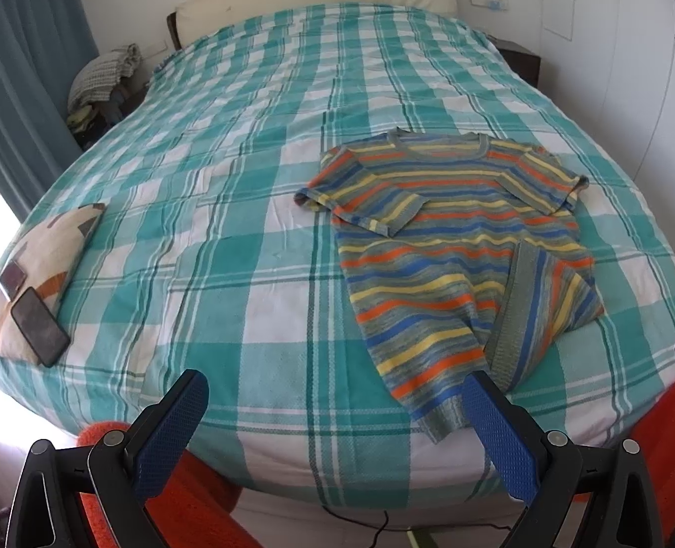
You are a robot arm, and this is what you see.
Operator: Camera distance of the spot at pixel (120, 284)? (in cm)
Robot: About 40.6 cm from the camera.
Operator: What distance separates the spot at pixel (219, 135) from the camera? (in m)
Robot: Looks like 0.655 m.
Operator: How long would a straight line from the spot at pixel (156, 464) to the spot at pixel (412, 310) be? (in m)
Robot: It's about 0.250 m.
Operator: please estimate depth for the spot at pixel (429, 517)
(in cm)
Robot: 49.6 cm.
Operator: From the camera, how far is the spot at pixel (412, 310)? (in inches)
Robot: About 11.0 in.
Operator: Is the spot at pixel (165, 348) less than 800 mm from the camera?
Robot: yes
